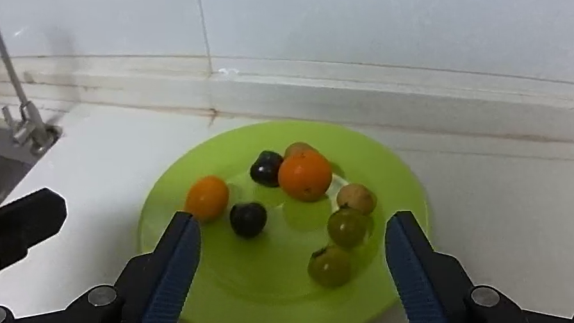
Input: With respect to the smaller orange @ [207, 199], does the green plate @ [253, 292] appear down or up in the frame?
Output: down
Input: From the camera's view, does the larger orange @ [306, 173] sit to the right or to the left of the smaller orange @ [207, 199]?
Output: right
Input: Picture-wise, does getting the green plate @ [253, 292] to the larger orange @ [306, 173] require moving it down or up?
Output: up
Input: Would you say the larger orange @ [306, 173] is narrower than 2cm? Reply YES or NO.
Output: NO
